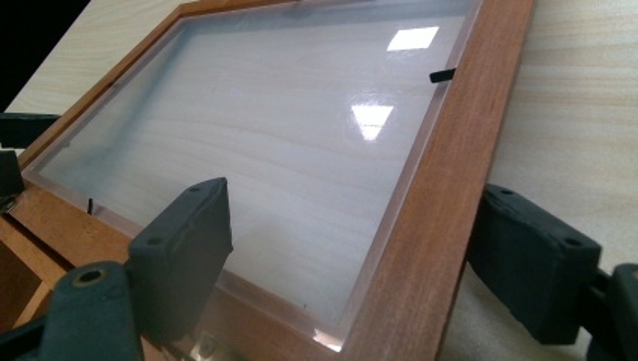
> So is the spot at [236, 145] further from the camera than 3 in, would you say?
Yes.
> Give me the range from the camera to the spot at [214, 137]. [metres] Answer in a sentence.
Looking through the camera, the spot at [214, 137] is about 0.196 m away.
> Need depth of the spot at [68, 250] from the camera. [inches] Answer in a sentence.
From where the picture was taken, the spot at [68, 250] is about 4.6 in away.
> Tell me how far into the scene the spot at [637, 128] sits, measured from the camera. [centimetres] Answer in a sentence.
In this image, the depth of the spot at [637, 128] is roughly 10.6 cm.
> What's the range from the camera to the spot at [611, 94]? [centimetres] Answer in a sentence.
From where the picture was taken, the spot at [611, 94] is about 11.3 cm away.
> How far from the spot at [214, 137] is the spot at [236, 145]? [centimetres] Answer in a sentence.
In the real scene, the spot at [236, 145] and the spot at [214, 137] are separated by 2.1 cm, point to point.
